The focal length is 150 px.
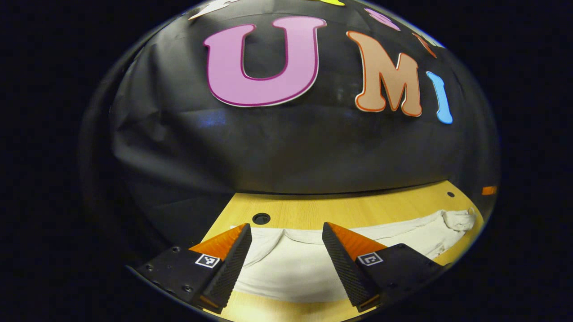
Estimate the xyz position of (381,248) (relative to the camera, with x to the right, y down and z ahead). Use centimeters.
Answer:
(7.1, 7.3, 7.0)

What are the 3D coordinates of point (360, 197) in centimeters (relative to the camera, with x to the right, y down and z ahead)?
(19.7, 11.0, 33.7)

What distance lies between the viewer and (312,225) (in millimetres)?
271

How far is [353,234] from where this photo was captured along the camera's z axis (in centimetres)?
10.2

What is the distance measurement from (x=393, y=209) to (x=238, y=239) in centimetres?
36.7

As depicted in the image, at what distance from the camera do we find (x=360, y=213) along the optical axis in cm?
28.5

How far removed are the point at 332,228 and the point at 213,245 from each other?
0.11m

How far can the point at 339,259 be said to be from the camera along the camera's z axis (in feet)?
0.25

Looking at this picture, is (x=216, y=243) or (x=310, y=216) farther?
(x=310, y=216)

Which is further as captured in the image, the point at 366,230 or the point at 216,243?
the point at 366,230

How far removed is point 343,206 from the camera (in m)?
0.31

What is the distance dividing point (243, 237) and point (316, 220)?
214 millimetres

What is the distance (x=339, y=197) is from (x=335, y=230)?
255 millimetres

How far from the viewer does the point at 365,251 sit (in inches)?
2.79

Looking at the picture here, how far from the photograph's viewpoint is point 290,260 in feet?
0.62

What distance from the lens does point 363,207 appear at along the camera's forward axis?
30.0 centimetres

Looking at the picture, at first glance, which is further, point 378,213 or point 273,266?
point 378,213

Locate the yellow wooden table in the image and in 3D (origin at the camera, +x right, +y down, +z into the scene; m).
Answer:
[358, 208], at (0.176, 0.130, 0.302)

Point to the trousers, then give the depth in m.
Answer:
[290, 264], 0.180 m
